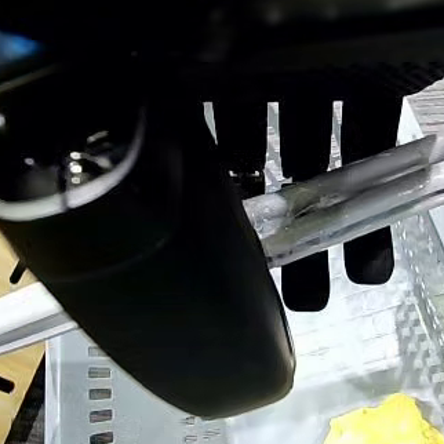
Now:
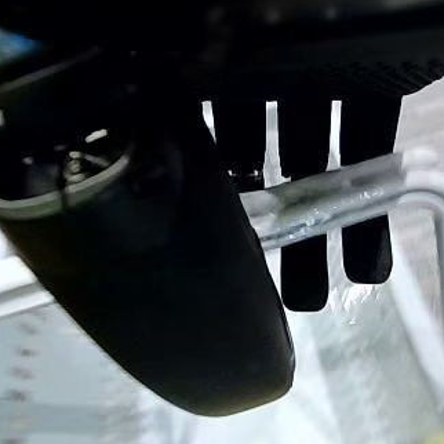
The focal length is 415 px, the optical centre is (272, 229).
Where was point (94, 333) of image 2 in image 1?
on the gripper
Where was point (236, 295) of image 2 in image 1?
on the gripper
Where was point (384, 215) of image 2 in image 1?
moved
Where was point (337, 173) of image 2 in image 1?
moved
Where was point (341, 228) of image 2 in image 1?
moved
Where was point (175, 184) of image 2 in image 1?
on the gripper
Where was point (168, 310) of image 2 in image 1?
on the gripper
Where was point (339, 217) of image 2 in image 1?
moved
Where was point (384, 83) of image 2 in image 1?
on the gripper
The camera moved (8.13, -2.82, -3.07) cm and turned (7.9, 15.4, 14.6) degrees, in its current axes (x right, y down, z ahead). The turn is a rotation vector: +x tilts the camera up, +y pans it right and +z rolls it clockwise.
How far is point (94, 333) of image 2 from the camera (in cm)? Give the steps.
Match in image 1: it moves with the camera, so can't triangulate
Depth ≈ 7.3 cm
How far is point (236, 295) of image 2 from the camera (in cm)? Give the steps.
Match in image 1: it moves with the camera, so can't triangulate
Depth ≈ 7.7 cm
